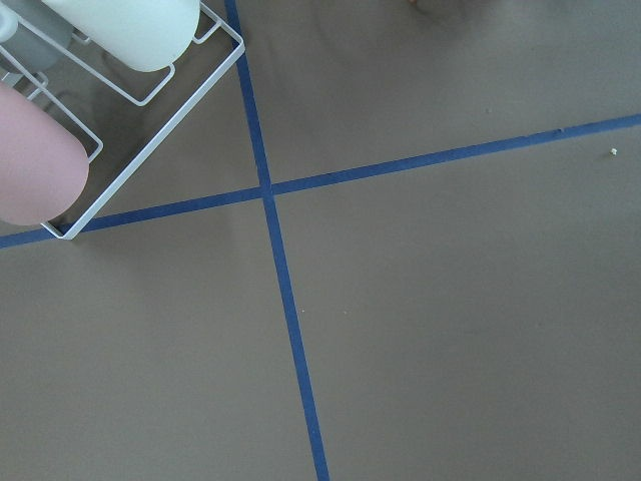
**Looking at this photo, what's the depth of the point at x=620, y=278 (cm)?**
I'd estimate 40.9cm.

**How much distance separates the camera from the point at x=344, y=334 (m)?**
Roughly 0.401m.

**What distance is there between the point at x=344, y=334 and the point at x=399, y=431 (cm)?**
That's roughly 9.4cm.

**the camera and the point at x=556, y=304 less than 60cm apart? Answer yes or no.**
yes

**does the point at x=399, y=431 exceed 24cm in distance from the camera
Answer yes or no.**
yes

